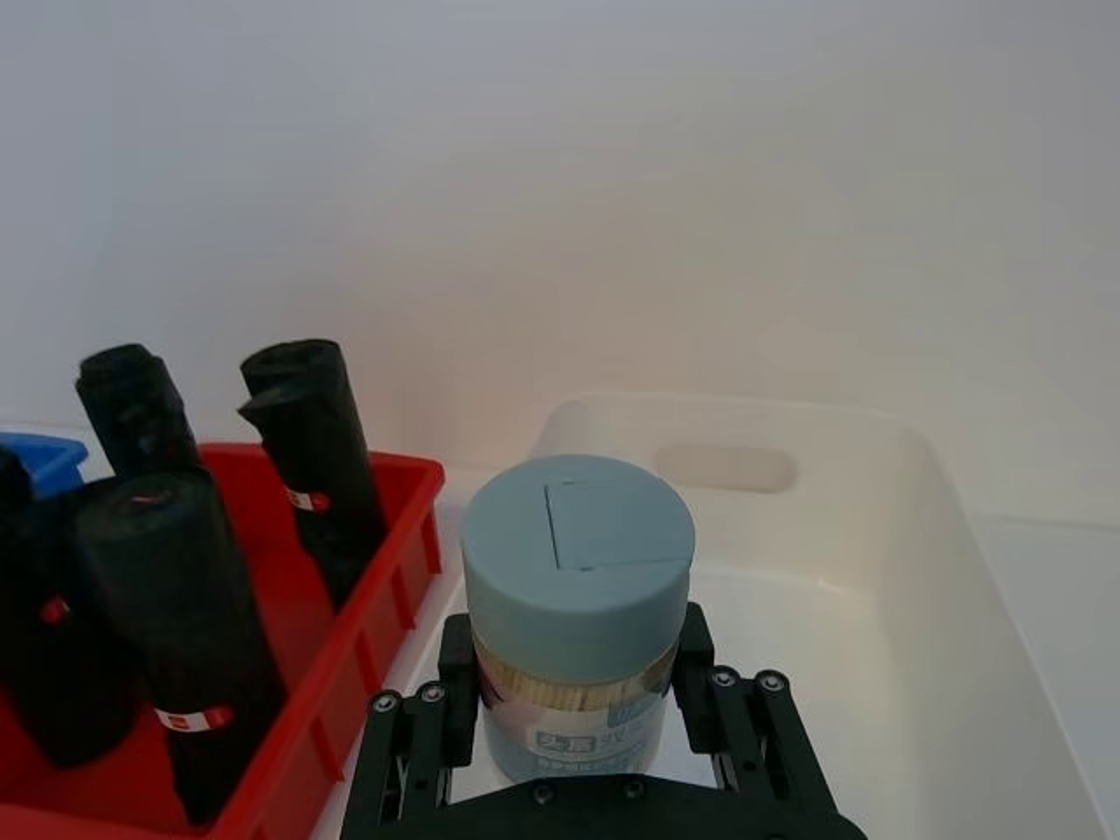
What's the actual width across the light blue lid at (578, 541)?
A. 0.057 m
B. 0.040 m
B
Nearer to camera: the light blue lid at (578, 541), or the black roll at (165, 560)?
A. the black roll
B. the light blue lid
B
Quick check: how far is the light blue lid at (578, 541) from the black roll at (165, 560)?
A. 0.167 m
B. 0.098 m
A
